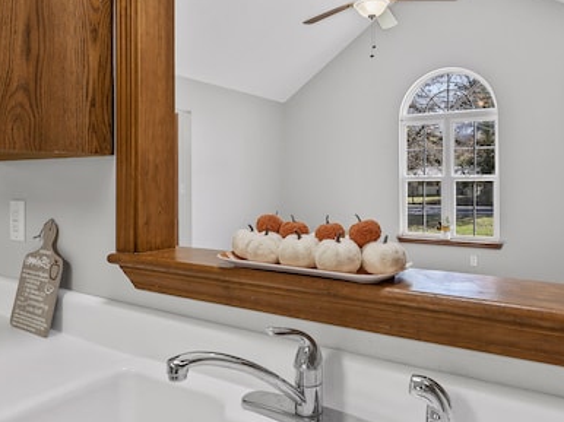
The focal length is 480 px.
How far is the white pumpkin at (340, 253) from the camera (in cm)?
78.3
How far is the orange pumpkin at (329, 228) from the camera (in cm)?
85.2
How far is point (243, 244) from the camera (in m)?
0.915
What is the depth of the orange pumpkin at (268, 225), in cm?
95.4
